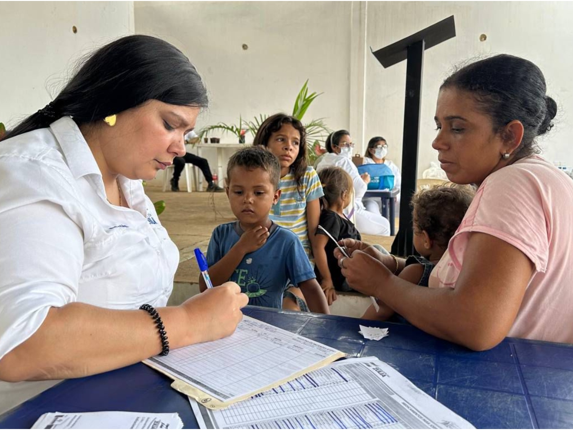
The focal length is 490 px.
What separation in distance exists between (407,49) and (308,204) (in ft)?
3.32

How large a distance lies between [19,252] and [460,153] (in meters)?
0.94

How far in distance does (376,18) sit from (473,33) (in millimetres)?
1888

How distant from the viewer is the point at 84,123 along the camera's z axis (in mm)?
1021

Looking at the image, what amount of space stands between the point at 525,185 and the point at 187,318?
2.32 feet

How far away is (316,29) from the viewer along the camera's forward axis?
32.8 feet

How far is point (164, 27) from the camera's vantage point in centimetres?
1079

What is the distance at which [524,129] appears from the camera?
1107 millimetres

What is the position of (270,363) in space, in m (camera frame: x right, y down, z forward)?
(-0.03, 0.25, 0.84)

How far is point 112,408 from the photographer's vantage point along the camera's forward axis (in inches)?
27.9

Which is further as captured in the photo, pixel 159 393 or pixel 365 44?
pixel 365 44

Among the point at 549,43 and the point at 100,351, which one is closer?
the point at 100,351

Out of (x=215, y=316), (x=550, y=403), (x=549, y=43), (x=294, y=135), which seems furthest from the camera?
(x=549, y=43)

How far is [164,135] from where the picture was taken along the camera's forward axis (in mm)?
1035

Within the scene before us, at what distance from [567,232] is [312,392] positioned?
62cm

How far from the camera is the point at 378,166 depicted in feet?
16.8

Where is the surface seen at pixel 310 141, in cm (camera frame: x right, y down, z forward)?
(35, -105, 705)

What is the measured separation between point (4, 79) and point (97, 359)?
190 inches

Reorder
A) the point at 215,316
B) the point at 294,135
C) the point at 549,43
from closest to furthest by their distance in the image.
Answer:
1. the point at 215,316
2. the point at 294,135
3. the point at 549,43

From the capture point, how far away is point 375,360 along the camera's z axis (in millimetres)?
862

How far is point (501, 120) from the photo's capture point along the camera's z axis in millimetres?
1107

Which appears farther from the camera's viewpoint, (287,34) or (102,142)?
(287,34)

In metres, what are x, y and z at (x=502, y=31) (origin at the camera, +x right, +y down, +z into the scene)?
(4.08, -3.46, 9.14)
